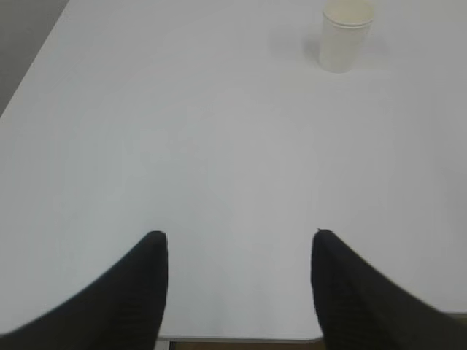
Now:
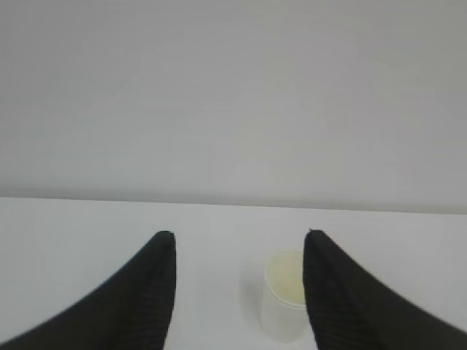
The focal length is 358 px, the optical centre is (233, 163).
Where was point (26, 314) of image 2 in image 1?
[154, 58]
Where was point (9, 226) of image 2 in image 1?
[126, 12]
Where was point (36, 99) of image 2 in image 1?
out of view
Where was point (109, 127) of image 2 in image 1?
out of view
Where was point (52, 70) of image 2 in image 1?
out of view
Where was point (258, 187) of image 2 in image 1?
out of view
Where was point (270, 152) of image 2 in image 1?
out of view
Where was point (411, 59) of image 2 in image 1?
out of view
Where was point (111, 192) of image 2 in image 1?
out of view
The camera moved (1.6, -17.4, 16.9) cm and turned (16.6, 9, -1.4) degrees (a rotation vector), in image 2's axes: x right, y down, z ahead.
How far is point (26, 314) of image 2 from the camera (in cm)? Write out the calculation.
In image 1: (154, 58)
Lens distortion: small
Corrected for the turn = (154, 58) rotated by (-16.6, -9, 1.4) degrees = (98, 160)
Parallax in y = 160 - 314 = -154 px
Pixels from centre = 160 - 163 = -3 px
Depth = (focal length * move down - pixels from centre * move ahead) / parallax = (358 * (-17.4) - (-3) * 16.9) / (-154) = (-6229.2 - (-50.7)) / (-154) = -6178.5 / (-154) = 40.1 cm
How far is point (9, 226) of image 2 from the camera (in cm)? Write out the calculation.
In image 1: (126, 12)
Lens distortion: small
Corrected for the turn = (126, 12) rotated by (-16.6, -9, 1.4) degrees = (75, 116)
Parallax in y = 116 - 226 = -110 px
Pixels from centre = 116 - 163 = -47 px
Depth = (focal length * move down - pixels from centre * move ahead) / parallax = (358 * (-17.4) - (-47) * 16.9) / (-110) = (-6229.2 - (-794.3)) / (-110) = -5434.9 / (-110) = 49.4 cm
